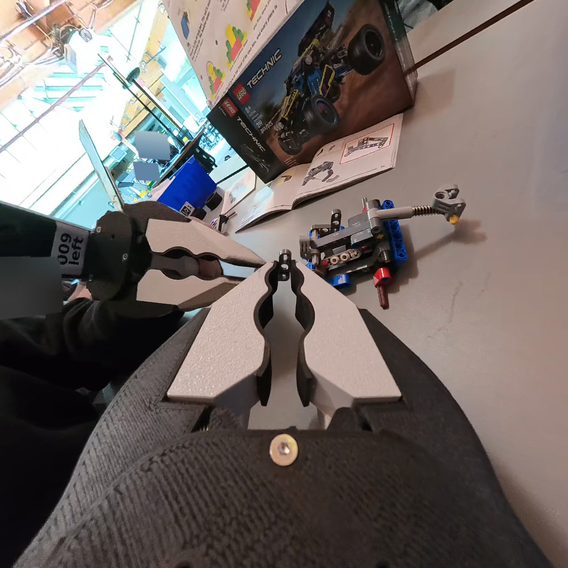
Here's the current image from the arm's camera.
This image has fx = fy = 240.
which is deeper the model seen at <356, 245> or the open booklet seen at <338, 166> the open booklet
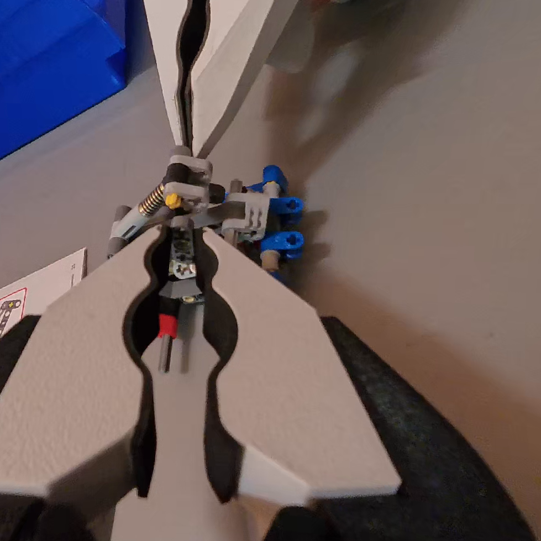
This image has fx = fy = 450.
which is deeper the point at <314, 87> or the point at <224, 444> the point at <314, 87>
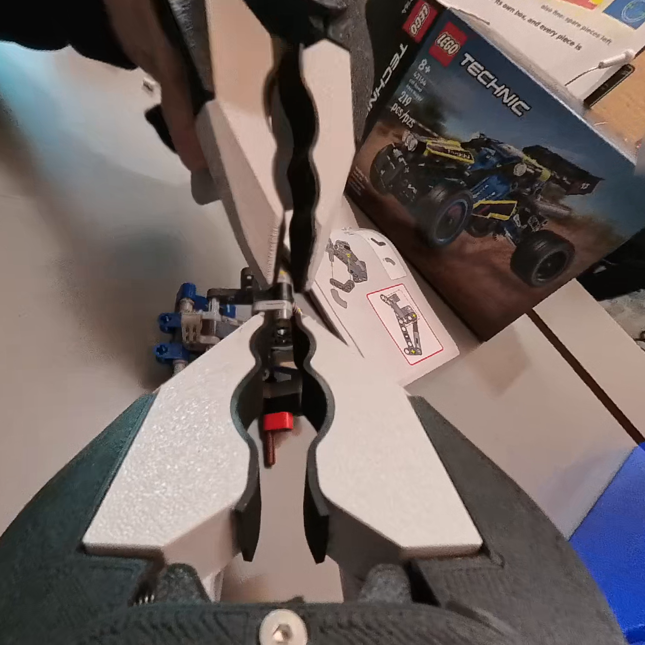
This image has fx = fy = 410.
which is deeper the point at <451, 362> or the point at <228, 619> the point at <451, 362>
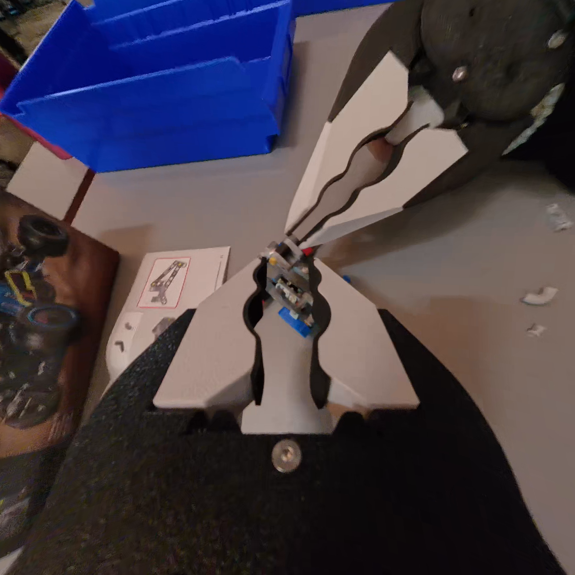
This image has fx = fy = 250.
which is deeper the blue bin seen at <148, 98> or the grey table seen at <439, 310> the blue bin
